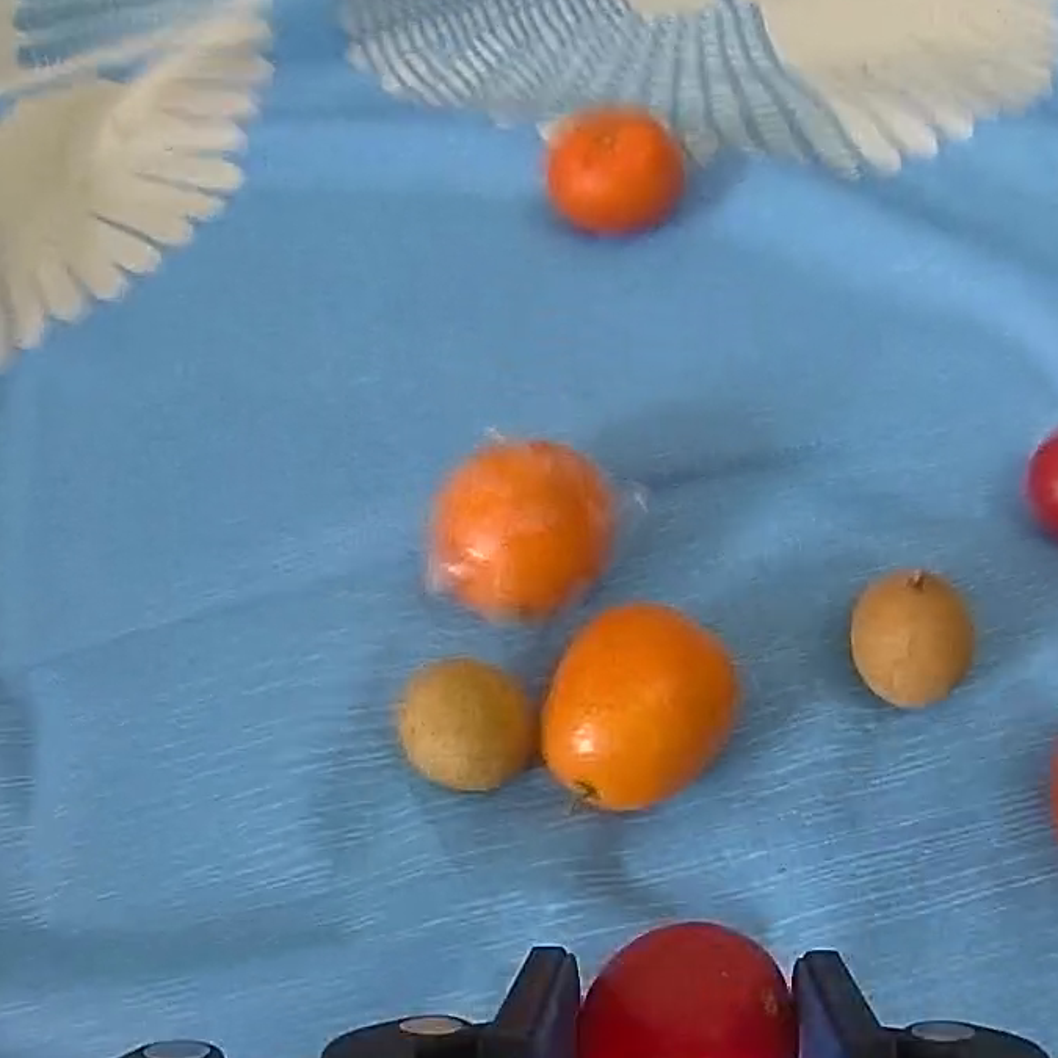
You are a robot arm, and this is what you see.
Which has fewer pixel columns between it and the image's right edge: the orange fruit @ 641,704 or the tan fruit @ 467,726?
The orange fruit
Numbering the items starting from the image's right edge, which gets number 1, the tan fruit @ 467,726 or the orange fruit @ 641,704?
The orange fruit
